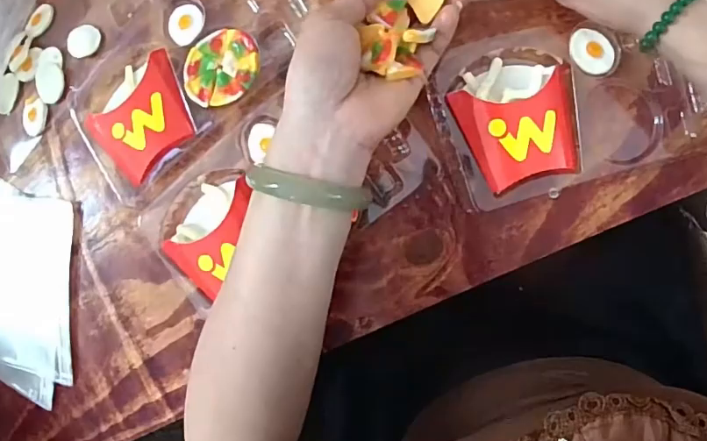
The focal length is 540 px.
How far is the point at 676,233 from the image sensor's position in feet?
1.652

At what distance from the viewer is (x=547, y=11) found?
1.149 feet

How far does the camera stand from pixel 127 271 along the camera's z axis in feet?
1.304

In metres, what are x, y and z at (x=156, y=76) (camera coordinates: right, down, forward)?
(-0.150, -0.105, 0.369)

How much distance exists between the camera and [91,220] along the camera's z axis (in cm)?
40.7

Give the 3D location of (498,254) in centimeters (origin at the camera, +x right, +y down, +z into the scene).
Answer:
(10.1, 2.4, 36.7)

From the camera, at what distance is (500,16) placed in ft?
1.166

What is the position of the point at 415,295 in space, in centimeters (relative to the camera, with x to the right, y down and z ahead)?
(4.4, 5.3, 37.8)

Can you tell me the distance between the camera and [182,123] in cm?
36.9

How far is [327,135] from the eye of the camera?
27.1cm

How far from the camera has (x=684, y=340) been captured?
0.471 m

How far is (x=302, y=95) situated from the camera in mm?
274
